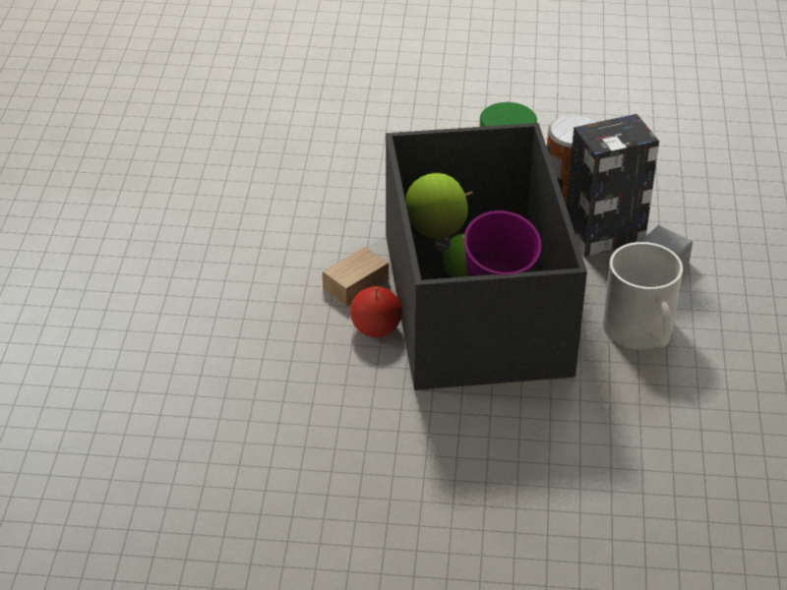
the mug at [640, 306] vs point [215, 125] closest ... mug at [640, 306]
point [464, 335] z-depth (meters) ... 1.88
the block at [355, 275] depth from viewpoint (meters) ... 2.05
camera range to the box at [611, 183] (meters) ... 2.05
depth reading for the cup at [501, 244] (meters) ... 1.92
